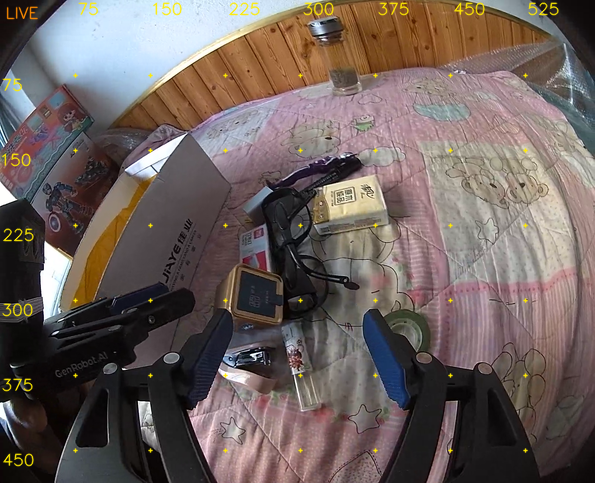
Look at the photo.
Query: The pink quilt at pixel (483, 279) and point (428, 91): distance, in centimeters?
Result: 39.6 cm.
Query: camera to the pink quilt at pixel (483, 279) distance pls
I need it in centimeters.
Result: 15.4 cm.
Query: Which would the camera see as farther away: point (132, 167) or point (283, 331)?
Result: Point (132, 167).
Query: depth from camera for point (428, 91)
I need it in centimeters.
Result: 31.9 cm.
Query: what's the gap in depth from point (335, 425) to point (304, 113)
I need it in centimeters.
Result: 26.6 cm.
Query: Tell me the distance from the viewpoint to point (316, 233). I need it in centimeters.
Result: 24.8 cm.
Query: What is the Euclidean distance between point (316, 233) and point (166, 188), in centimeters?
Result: 19.3 cm.
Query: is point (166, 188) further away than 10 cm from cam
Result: Yes.
